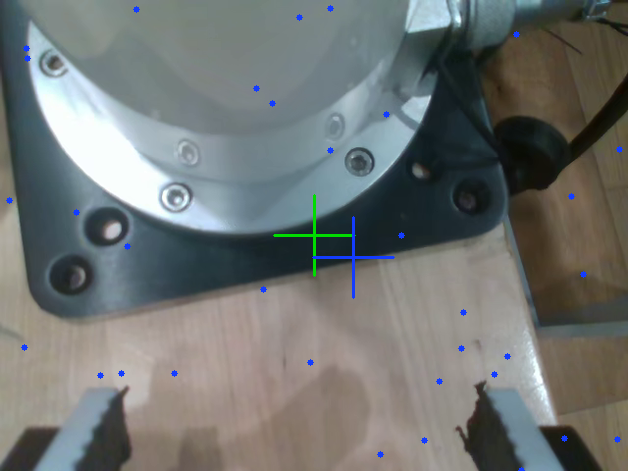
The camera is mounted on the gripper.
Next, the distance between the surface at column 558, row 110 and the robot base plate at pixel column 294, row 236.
92.6 centimeters
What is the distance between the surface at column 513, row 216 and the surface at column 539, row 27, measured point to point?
80.6 centimeters
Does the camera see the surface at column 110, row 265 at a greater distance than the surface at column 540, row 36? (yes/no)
No
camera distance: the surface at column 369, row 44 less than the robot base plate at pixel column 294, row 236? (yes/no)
Yes
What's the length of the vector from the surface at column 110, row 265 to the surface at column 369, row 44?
10.0 centimeters
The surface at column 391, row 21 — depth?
12.4 centimeters
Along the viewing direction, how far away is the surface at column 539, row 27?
16.7 centimeters
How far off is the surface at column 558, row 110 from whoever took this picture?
98.6 centimeters
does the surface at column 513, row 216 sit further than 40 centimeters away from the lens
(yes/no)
Yes
